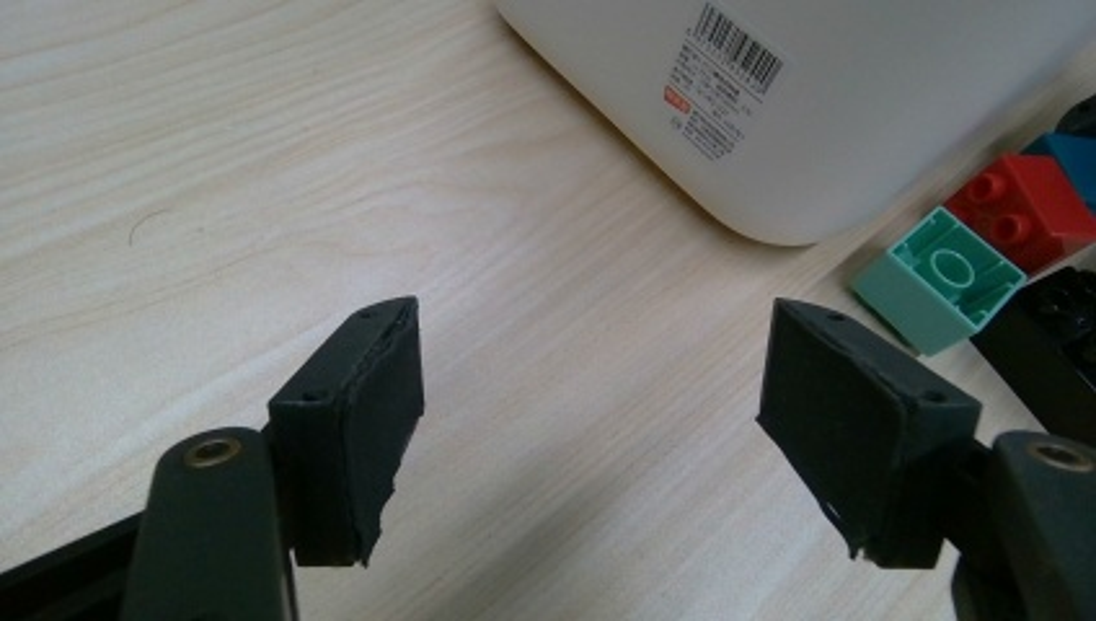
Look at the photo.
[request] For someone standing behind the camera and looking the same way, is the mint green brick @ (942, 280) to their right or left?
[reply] right
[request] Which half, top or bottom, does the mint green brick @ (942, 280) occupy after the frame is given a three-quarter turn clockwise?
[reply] top
